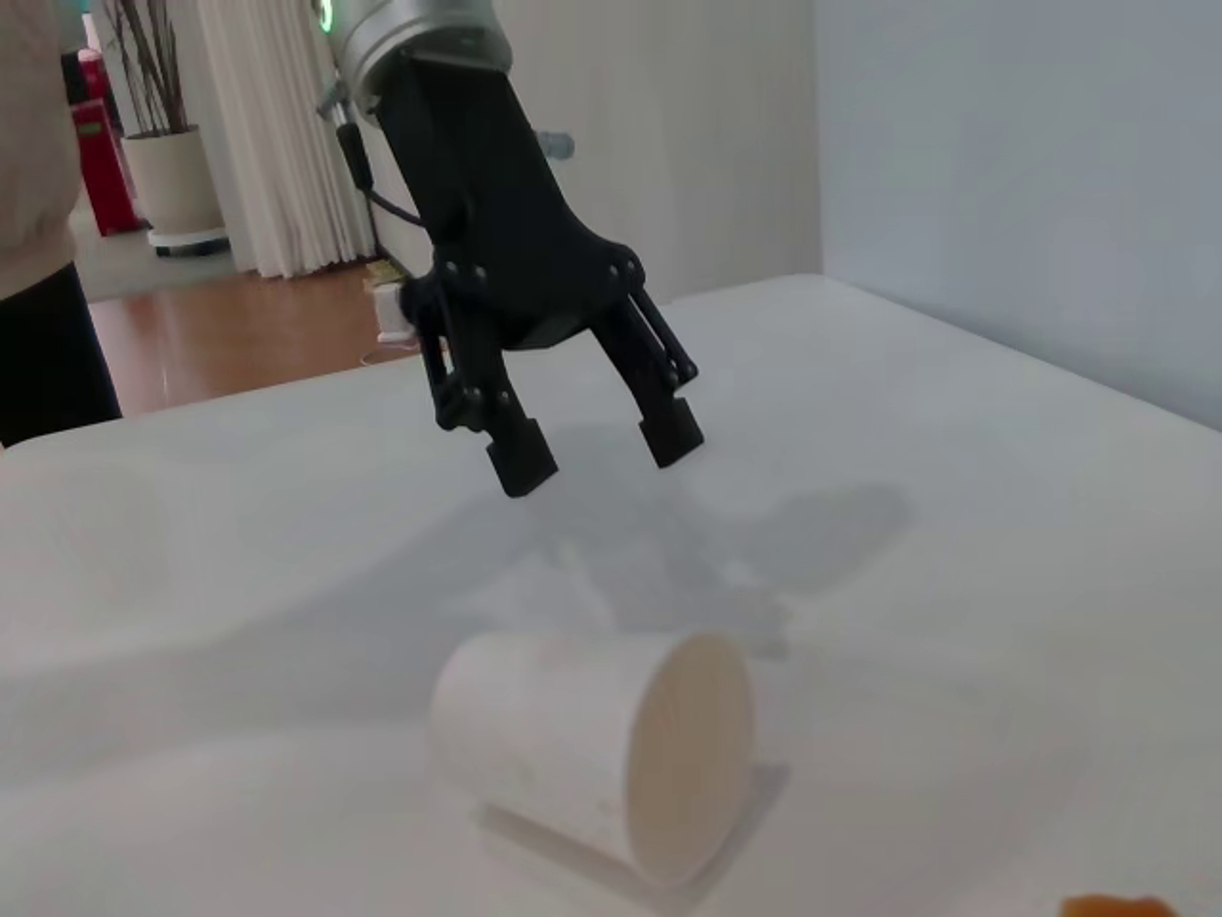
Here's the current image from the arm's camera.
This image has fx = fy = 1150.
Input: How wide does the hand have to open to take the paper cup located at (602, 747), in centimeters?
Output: 5.9 centimeters
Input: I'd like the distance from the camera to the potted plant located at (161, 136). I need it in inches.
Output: 146.8 inches
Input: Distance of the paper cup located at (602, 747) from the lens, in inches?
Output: 12.3 inches
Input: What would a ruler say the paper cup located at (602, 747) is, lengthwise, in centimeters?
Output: 9.7 centimeters
